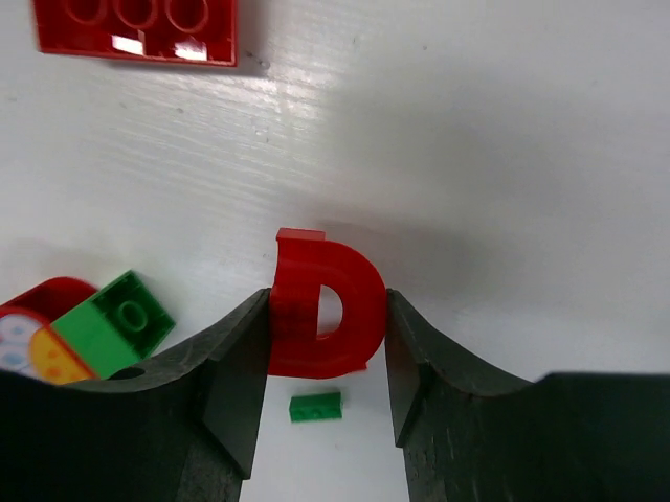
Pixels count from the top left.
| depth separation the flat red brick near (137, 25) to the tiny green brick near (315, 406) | 6.0 centimeters |
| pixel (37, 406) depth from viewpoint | 4.0 centimeters |
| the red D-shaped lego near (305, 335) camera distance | 14.0 centimeters |
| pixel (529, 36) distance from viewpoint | 14.3 centimeters |
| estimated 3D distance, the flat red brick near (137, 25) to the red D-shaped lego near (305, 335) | 11.1 centimeters |
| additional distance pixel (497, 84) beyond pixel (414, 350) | 5.9 centimeters |
